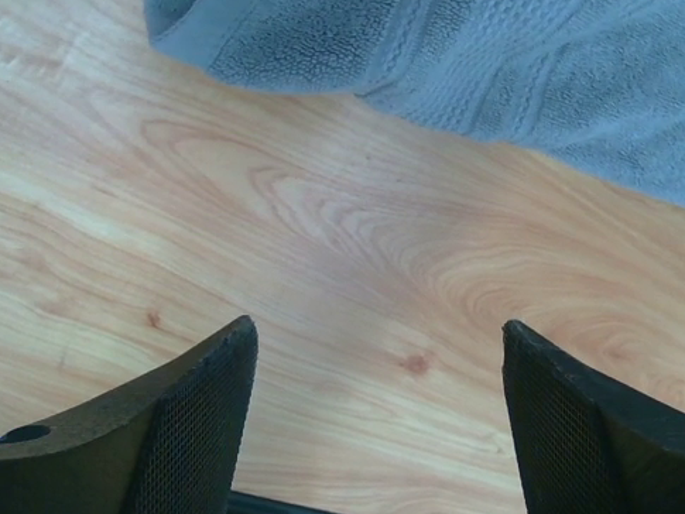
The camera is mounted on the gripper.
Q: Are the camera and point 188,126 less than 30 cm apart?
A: Yep.
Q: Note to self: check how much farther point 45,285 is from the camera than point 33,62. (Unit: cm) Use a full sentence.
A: The additional distance from the camera to point 45,285, beyond point 33,62, is 4 cm.
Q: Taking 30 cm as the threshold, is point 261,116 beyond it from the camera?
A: Nope.
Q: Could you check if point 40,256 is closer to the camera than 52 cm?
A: Yep.
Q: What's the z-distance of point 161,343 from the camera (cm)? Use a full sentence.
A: The camera's distance to point 161,343 comes out to 25 cm.
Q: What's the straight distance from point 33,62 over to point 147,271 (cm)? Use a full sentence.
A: The real-world distance between point 33,62 and point 147,271 is approximately 9 cm.
